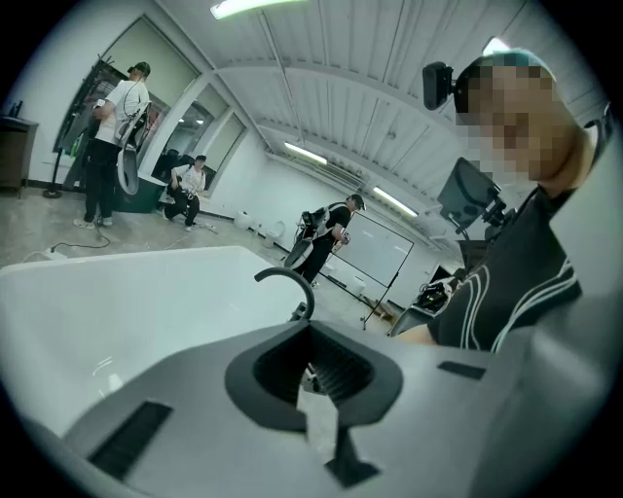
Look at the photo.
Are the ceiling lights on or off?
They are on.

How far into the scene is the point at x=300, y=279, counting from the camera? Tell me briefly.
0.39 m, roughly.

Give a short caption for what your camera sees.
Fisheye view of people in a bright workroom

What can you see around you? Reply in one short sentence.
I can see several people, a white surface, a whiteboard on a stand, windows and ceiling lights.

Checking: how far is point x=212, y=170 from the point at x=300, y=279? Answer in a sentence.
It's about 3.91 m.

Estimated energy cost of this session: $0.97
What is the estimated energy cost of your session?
$0.97

